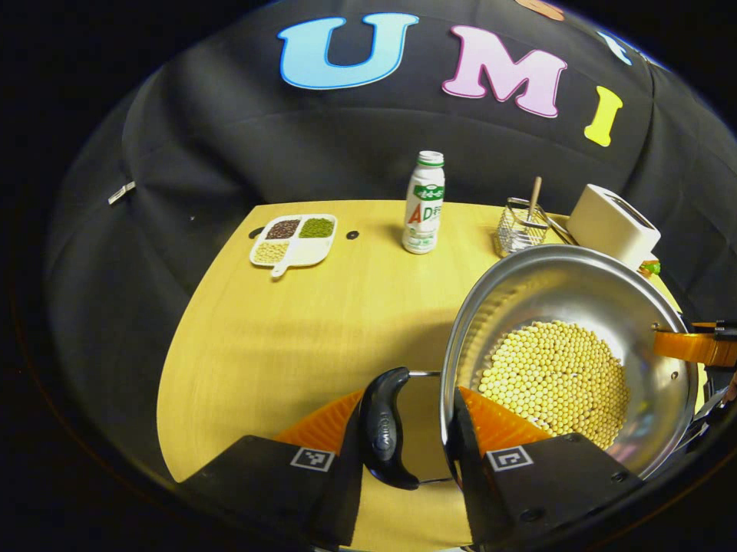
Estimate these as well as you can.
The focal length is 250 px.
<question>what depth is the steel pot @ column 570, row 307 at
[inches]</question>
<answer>Approximately 7.4 in.</answer>
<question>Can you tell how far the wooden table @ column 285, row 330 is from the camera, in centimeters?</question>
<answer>About 33.9 cm from the camera.</answer>
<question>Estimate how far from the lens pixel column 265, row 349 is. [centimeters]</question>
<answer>It's 31.4 cm away.</answer>
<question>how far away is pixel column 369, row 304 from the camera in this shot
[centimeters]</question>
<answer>It's roughly 37.1 cm from the lens.</answer>
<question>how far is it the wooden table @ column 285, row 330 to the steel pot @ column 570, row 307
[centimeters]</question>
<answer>Approximately 36.3 cm.</answer>
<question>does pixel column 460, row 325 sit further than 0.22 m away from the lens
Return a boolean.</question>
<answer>False</answer>
